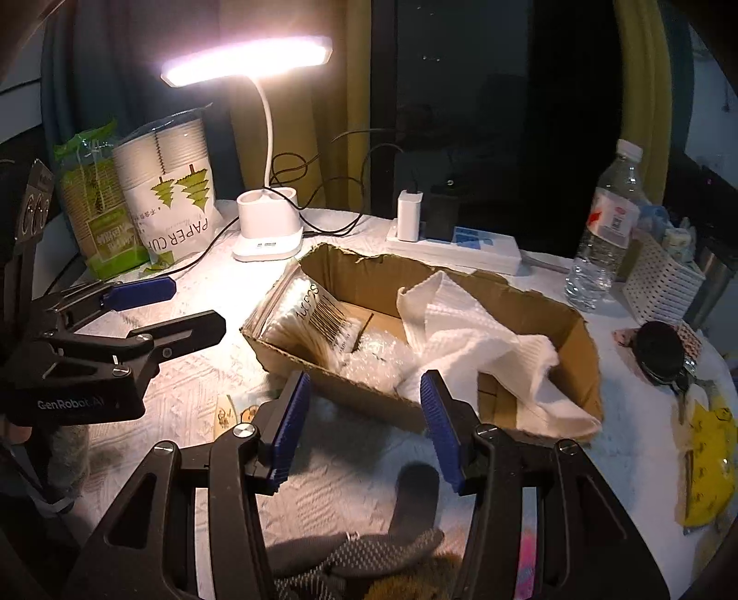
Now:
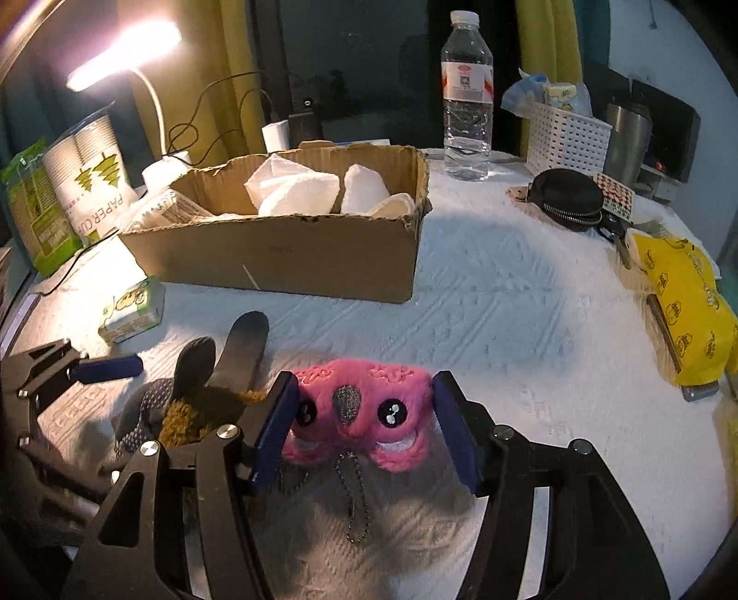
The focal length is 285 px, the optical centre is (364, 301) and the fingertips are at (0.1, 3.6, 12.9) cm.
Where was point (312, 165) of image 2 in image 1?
[481, 299]
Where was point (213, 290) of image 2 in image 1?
[365, 421]
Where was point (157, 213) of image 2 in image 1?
[303, 320]
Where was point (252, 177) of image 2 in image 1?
[411, 289]
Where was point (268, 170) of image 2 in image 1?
[432, 287]
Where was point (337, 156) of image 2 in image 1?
[509, 298]
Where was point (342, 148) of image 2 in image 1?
[515, 290]
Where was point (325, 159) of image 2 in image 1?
[496, 297]
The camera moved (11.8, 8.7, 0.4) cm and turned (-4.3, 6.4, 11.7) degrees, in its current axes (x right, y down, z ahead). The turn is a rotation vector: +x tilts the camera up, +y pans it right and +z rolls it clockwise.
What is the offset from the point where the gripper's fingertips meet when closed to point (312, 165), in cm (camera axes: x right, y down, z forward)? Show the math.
In image 1: (481, 299)
Lens distortion: too large to triangulate
Estimated depth ≈ 23.9 cm
Right of the camera ≈ -4.9 cm
Down from the camera ≈ -12.6 cm
Offset = (right, down, depth) − fingertips = (-4.9, -12.6, 23.9) − (0.1, 3.6, 12.9) = (-5.0, -16.2, 11.0) cm
Would closing now pinch that exact spot? no
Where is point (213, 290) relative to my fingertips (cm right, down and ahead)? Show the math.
In image 1: (365, 421)
Lens distortion: too large to triangulate
Estimated depth ≈ 21.0 cm
Right of the camera ≈ -12.4 cm
Down from the camera ≈ -1.0 cm
Offset = (right, down, depth) − fingertips = (-12.4, -1.0, 21.0) − (0.1, 3.6, 12.9) = (-12.5, -4.6, 8.1) cm
Would closing now pinch that exact spot? no
